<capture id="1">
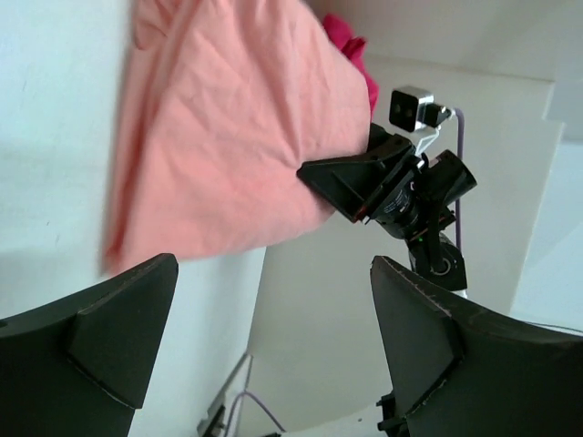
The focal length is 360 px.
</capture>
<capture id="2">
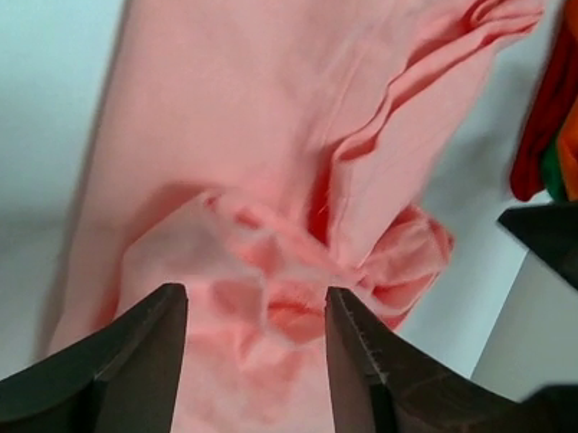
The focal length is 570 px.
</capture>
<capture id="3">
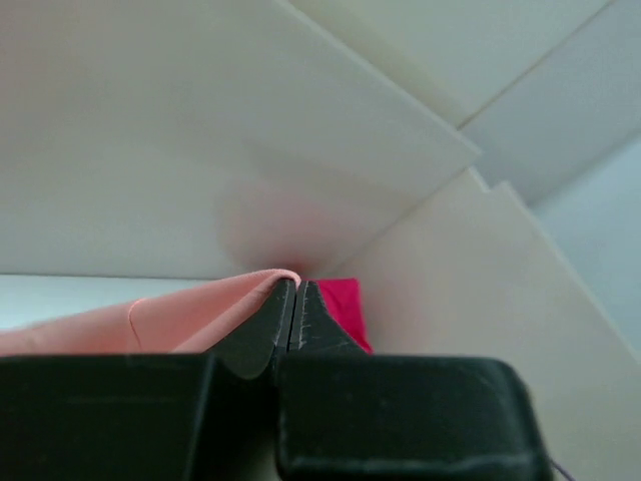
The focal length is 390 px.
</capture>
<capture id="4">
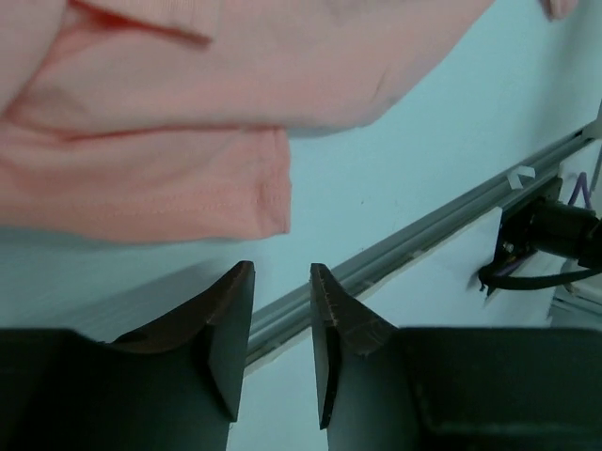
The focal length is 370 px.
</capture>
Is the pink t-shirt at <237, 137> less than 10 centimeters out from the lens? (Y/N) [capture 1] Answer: N
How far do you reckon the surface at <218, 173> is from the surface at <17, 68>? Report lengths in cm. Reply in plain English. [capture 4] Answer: Around 7.8 centimeters, point to point.
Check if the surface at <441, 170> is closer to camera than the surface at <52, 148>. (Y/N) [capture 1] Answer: N
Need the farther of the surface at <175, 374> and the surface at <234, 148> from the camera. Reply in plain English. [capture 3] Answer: The farther one is the surface at <234, 148>.
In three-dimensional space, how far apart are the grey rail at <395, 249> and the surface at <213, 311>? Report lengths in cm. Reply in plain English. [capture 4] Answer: Around 21.4 centimeters.
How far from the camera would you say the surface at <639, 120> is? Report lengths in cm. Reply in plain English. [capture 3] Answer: Its depth is about 111.2 centimeters.
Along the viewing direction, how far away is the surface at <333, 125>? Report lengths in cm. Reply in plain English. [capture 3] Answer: About 60.6 centimeters.
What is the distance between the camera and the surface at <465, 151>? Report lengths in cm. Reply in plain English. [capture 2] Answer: 39.3 centimeters from the camera.
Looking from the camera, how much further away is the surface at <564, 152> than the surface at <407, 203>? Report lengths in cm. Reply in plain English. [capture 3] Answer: 16.1 centimeters, approximately.
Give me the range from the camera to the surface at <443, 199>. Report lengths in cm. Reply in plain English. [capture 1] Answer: 42.4 centimeters.
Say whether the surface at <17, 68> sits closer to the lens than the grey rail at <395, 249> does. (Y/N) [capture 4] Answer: Y
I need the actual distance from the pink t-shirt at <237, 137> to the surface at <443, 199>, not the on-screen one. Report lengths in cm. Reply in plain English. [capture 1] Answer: About 27.7 centimeters apart.
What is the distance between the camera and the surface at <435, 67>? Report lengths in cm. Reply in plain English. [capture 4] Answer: I'd estimate 24.6 centimeters.
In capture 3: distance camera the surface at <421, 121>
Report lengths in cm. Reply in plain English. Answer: I'd say 68.8 centimeters.
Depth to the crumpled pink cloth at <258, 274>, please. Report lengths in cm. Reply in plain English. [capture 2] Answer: 19.5 centimeters or so.
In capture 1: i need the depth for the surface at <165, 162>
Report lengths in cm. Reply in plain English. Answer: About 23.4 centimeters.
